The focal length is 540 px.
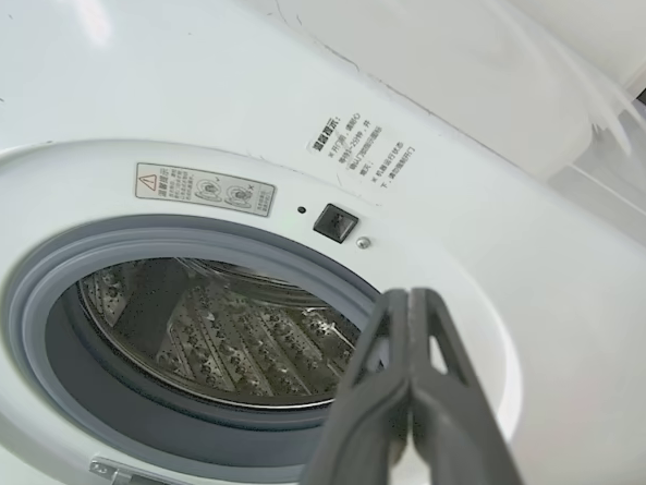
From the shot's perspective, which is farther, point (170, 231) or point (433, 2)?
point (433, 2)

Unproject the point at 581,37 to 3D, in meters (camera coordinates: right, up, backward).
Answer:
(0.397, 0.319, -0.788)

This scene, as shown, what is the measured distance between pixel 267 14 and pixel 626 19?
73.8 cm

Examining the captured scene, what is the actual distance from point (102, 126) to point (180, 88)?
0.170ft

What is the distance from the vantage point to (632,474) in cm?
45.2

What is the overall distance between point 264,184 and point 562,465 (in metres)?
0.370

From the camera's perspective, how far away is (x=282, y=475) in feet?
1.816

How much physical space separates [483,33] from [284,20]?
27.6cm

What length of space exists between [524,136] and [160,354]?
1.605ft

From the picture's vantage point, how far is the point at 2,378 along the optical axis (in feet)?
1.637

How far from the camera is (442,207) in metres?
0.297

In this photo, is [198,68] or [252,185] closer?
[198,68]

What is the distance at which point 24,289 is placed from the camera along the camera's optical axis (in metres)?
0.415

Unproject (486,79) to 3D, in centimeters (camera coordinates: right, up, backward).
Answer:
(11.4, 11.5, -36.7)

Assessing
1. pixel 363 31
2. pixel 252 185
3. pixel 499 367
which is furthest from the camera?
pixel 499 367

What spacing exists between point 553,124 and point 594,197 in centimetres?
9.5

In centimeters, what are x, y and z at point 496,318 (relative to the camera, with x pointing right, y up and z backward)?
(11.7, -5.1, -34.7)

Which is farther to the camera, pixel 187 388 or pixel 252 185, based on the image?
pixel 187 388

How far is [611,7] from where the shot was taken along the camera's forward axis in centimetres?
75.5

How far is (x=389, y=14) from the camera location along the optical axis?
347mm

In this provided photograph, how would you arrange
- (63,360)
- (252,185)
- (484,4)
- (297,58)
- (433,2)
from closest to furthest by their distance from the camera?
(297,58) < (252,185) < (433,2) < (63,360) < (484,4)

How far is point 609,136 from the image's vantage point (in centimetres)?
45.6

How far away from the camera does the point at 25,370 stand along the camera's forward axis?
1.600 feet
